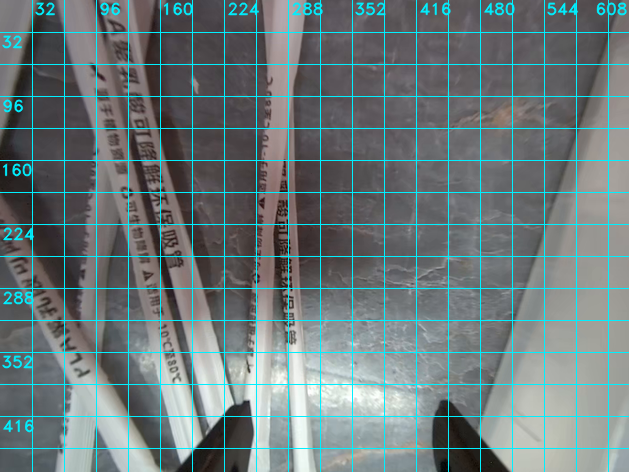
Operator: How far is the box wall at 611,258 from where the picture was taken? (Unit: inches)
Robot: 4.7
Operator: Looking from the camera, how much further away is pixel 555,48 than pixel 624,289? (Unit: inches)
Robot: 1.3
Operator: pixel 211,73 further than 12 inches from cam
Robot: No.
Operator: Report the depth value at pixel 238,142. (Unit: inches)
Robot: 5.1
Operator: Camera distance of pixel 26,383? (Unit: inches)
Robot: 5.0
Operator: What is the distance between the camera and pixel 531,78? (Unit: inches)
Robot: 5.6
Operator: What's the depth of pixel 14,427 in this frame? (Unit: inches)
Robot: 5.0
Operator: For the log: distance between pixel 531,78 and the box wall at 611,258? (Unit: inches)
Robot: 3.5
